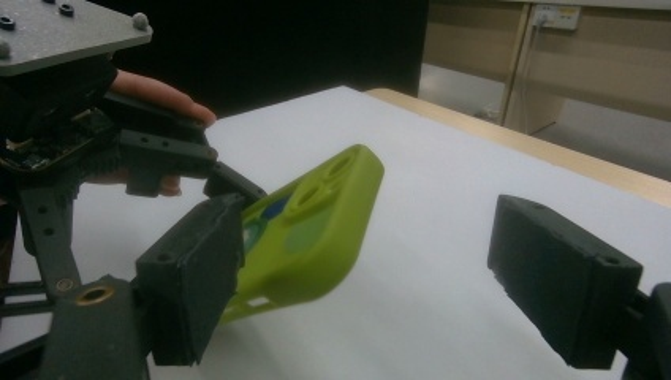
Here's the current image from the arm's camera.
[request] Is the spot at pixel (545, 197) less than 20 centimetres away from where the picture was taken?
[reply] Nope
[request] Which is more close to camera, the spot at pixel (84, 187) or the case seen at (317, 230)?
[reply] The case seen at (317, 230)
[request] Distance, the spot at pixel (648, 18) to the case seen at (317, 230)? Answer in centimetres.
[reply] 163.9 centimetres
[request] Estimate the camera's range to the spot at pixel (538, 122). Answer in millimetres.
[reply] 1893 millimetres
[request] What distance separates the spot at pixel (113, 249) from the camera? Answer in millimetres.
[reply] 299 millimetres
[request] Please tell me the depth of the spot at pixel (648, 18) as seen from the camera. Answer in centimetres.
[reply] 118.2 centimetres
